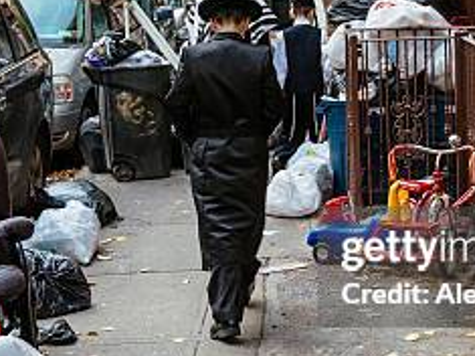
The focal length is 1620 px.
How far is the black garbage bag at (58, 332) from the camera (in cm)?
800.0
